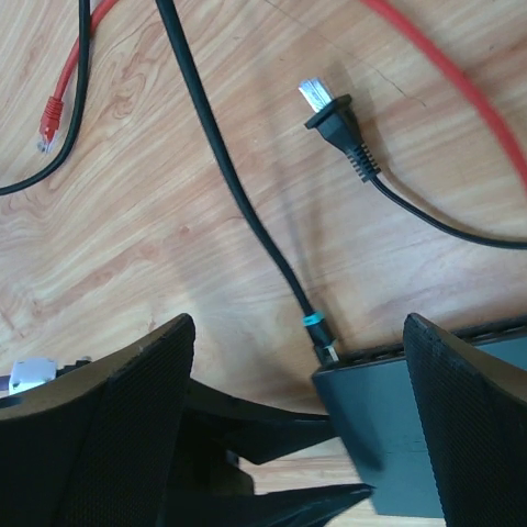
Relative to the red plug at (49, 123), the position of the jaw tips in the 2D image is lower.
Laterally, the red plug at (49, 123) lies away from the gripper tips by 19.8 centimeters to the left.
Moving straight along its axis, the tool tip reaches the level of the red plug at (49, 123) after 21.5 centimeters.
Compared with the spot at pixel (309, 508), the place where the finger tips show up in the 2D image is higher.
